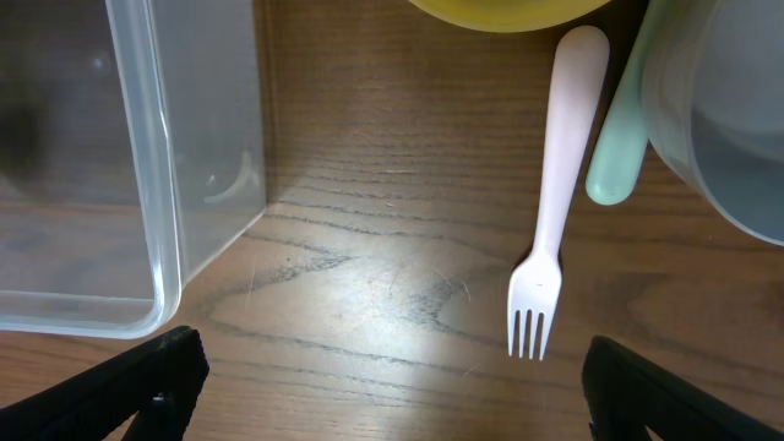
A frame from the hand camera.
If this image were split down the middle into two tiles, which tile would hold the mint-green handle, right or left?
right

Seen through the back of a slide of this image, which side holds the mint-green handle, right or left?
left

